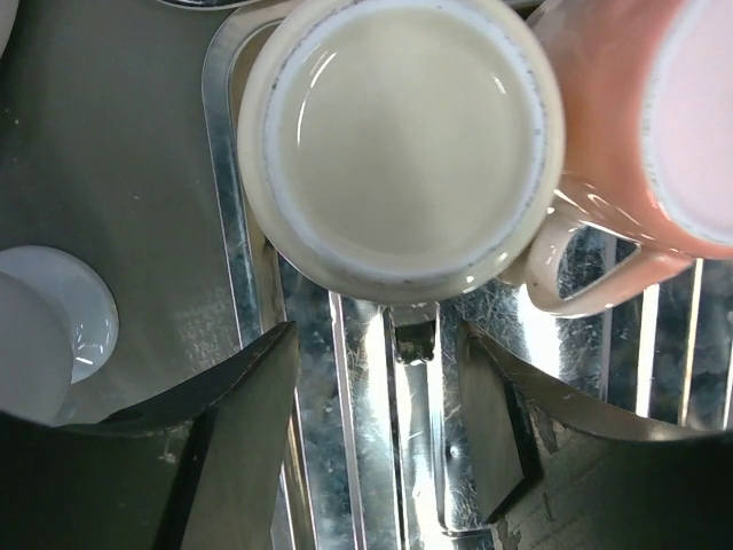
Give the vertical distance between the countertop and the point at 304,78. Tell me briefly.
The point at 304,78 is 85 mm above the countertop.
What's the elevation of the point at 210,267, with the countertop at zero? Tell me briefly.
Relative to the countertop, the height of the point at 210,267 is 0 mm.
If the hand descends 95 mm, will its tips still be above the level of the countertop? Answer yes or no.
No
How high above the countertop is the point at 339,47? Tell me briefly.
Relative to the countertop, the height of the point at 339,47 is 85 mm.
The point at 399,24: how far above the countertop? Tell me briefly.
The point at 399,24 is 85 mm above the countertop.
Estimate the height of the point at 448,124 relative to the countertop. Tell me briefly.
Measured up from the countertop, the point at 448,124 is at 85 mm.
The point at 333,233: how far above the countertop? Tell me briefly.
Relative to the countertop, the height of the point at 333,233 is 85 mm.
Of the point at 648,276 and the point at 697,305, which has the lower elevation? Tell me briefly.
Of the point at 648,276 and the point at 697,305, the point at 697,305 is lower.
